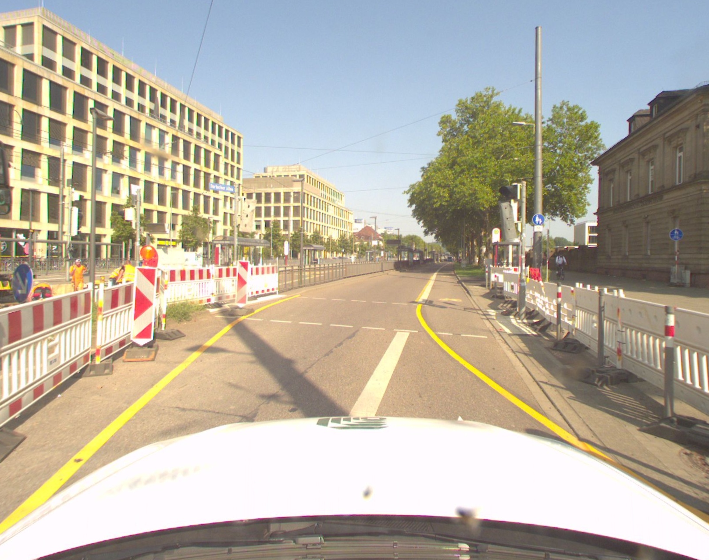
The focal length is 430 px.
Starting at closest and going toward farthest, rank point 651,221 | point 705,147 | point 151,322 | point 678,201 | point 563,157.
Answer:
point 151,322, point 705,147, point 678,201, point 651,221, point 563,157

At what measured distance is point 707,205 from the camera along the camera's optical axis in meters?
21.2

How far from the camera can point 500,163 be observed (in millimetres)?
36787

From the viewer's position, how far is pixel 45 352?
159 inches

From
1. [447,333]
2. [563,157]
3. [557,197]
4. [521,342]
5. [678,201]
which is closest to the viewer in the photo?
[521,342]

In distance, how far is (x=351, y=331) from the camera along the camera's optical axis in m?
9.14

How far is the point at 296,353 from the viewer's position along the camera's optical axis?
23.1ft

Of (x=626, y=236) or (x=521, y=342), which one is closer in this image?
(x=521, y=342)

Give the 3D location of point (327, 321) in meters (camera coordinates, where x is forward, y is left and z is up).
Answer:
(10.64, 0.70, -1.00)

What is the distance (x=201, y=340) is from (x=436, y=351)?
14.1 feet

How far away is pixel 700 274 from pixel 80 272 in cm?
2846

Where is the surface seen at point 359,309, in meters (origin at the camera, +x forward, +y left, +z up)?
(12.97, -0.12, -0.87)

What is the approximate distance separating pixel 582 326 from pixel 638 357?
218cm

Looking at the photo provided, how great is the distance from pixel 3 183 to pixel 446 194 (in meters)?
36.3

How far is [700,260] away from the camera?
21.8 metres

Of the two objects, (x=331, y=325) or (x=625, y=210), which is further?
(x=625, y=210)

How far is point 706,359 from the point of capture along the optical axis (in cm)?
395

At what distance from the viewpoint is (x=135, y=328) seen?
5657mm

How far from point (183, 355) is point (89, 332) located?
4.37ft

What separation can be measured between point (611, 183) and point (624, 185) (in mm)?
2765

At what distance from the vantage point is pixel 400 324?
1038 centimetres

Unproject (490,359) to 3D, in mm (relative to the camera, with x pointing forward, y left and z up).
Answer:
(7008, -2185, -1253)

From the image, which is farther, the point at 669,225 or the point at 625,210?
the point at 625,210
